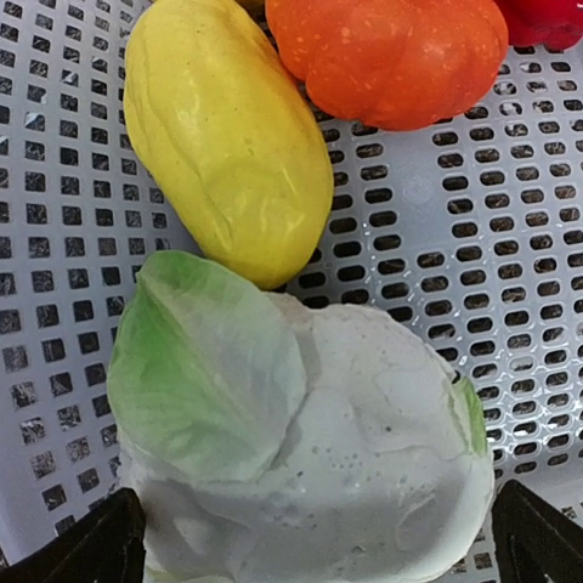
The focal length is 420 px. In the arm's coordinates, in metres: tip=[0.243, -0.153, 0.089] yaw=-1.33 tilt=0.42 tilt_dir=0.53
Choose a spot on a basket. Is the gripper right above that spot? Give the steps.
Basket: pixel (530, 231)
Where the gripper would land: (320, 513)
Error right in the picture ~ 0.078 m
Error up in the picture ~ 0.076 m
Picture right, in the arm's axes = (cos(yaw), sin(yaw)) = (cos(-1.33), sin(-1.33)) = (0.238, -0.971)
Picture up, in the arm's axes = (-sin(yaw), cos(yaw)) = (0.971, 0.238)
Move = error right * picture right + error up * picture up = 0.078 * (0.238, -0.971) + 0.076 * (0.971, 0.238) = (0.092, -0.058) m
Target = tip + move = (0.243, -0.153) + (0.092, -0.058) = (0.335, -0.211) m
Length of the move = sqrt(0.092**2 + (-0.058)**2) = 0.109 m
Lined up (within 0.02 m)? 0.109 >= 0.02, so no
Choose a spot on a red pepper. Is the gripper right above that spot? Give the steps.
Red pepper: pixel (556, 24)
Where the gripper would land: (320, 513)
Error right in the picture ~ 0.084 m
Error up in the picture ~ 0.145 m
Picture right, in the arm's axes = (cos(yaw), sin(yaw)) = (cos(-1.33), sin(-1.33)) = (0.238, -0.971)
Picture up, in the arm's axes = (-sin(yaw), cos(yaw)) = (0.971, 0.238)
Move = error right * picture right + error up * picture up = 0.084 * (0.238, -0.971) + 0.145 * (0.971, 0.238) = (0.161, -0.047) m
Target = tip + move = (0.243, -0.153) + (0.161, -0.047) = (0.404, -0.200) m
Length of the move = sqrt(0.161**2 + (-0.047)**2) = 0.168 m
Lined up (within 0.02 m)? 0.168 >= 0.02, so no
